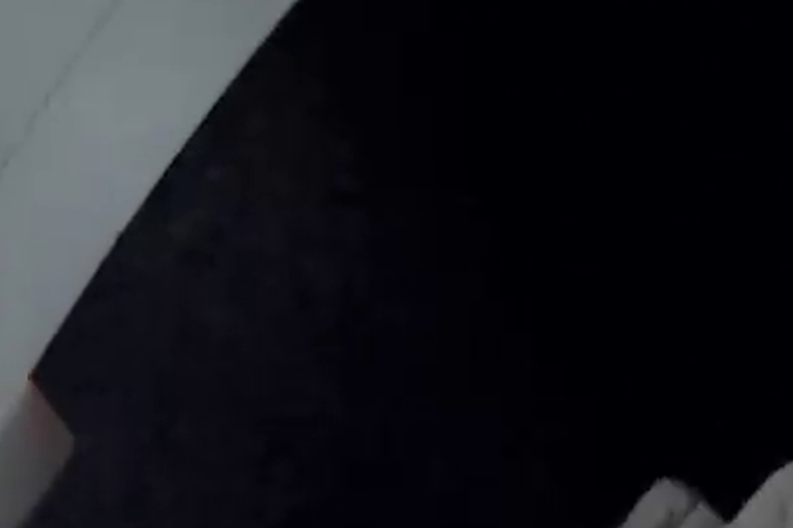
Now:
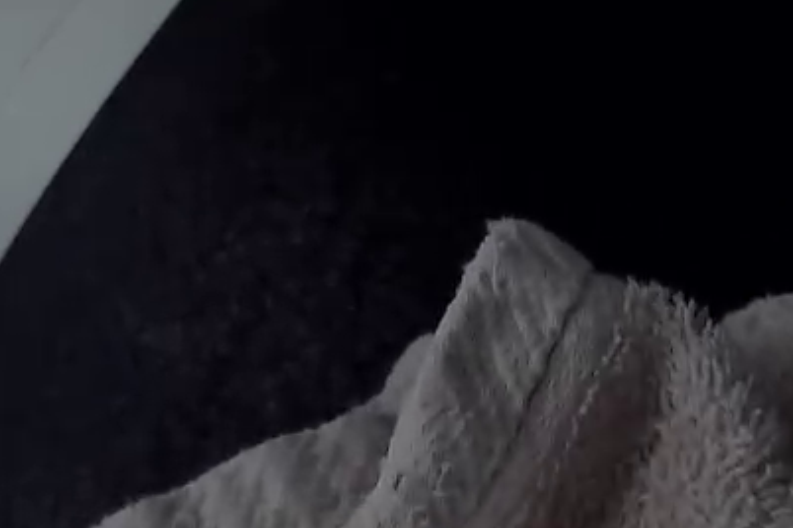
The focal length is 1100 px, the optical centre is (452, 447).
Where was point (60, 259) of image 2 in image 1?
[167, 286]
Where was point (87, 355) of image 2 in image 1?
[216, 399]
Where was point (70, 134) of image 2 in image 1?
[149, 138]
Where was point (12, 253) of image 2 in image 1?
[104, 268]
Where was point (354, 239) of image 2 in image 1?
[522, 334]
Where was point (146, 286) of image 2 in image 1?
[282, 338]
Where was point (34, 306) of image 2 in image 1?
[140, 333]
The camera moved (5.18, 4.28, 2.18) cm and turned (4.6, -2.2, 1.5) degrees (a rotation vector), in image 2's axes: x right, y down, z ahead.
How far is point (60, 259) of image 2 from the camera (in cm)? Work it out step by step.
Same point in image 1: (167, 286)
Lens distortion: too large to triangulate
Depth ≈ 36.5 cm
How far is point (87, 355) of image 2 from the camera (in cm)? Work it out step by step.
Same point in image 1: (216, 399)
Lens distortion: too large to triangulate
Depth ≈ 32.4 cm
